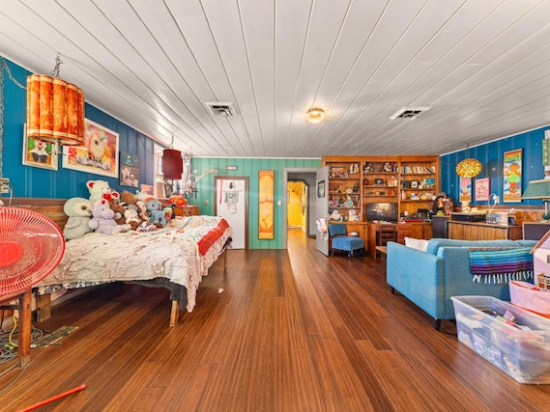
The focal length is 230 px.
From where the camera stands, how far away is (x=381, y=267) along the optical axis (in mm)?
4034

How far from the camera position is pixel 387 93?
2437 mm

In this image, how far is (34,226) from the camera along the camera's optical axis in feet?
3.55

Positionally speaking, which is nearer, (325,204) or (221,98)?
(221,98)

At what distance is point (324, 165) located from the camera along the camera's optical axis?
5718 millimetres

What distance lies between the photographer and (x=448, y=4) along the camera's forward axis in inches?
53.5

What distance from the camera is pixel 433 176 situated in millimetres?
5513

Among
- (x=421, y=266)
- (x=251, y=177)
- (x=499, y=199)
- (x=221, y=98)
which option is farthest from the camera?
(x=251, y=177)

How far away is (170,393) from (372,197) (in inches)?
212

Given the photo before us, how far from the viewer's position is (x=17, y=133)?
2.10 metres

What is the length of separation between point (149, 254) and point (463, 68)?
314cm

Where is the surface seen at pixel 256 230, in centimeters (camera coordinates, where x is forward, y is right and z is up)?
(581, -45, -60)

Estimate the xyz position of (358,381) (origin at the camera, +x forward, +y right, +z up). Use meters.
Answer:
(1.40, 0.50, -1.06)

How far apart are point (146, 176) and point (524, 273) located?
5.03 meters

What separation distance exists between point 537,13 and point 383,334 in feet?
7.93

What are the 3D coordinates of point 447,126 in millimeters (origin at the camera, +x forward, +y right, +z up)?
(3459, 2596, 1194)

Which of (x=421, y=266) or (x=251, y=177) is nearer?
(x=421, y=266)

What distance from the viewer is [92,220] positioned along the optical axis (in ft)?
8.52

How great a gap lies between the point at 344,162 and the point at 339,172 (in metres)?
0.27

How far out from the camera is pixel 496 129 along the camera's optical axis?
353 centimetres

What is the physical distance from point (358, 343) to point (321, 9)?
2.32 m

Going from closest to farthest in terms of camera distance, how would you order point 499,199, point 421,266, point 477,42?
point 477,42 < point 421,266 < point 499,199

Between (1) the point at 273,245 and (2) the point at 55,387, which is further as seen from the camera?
(1) the point at 273,245
